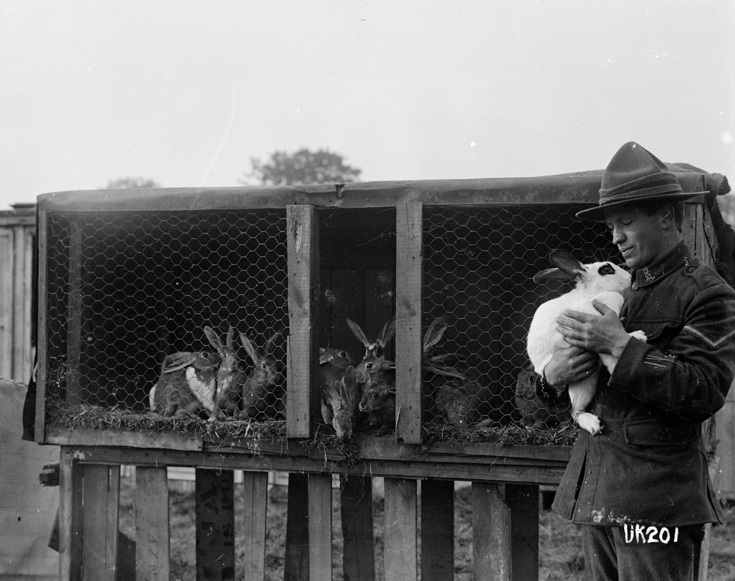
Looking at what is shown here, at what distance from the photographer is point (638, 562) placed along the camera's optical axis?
182 cm

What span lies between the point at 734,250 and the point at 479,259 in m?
1.65

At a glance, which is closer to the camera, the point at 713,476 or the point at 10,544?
the point at 713,476

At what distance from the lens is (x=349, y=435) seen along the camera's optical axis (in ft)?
10.3

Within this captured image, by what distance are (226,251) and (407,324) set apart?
5.66 feet

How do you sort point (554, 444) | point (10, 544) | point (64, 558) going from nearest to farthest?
point (554, 444) → point (64, 558) → point (10, 544)

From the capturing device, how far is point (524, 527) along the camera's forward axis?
341cm

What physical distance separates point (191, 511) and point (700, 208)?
520cm

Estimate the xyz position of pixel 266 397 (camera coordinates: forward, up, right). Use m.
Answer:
(3.69, -0.59, -0.55)

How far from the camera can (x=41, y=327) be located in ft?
11.6

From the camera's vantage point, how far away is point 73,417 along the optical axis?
355cm

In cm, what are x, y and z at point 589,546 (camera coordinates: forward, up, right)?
(203, -77, 67)

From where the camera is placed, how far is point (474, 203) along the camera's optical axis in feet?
10.0

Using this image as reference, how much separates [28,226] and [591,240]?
543cm

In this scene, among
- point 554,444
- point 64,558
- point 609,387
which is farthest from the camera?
point 64,558

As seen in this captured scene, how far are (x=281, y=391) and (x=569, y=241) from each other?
1877 millimetres

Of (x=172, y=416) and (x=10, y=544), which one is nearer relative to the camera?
(x=172, y=416)

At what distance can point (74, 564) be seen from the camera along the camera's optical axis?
3.57 metres

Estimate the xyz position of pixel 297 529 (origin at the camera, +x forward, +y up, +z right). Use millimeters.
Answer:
(3898, -1380, -404)

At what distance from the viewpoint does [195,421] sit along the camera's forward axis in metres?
3.41

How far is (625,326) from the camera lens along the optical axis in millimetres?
1983

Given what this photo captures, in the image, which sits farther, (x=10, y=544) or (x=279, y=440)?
(x=10, y=544)

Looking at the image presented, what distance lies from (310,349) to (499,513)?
1.17 metres
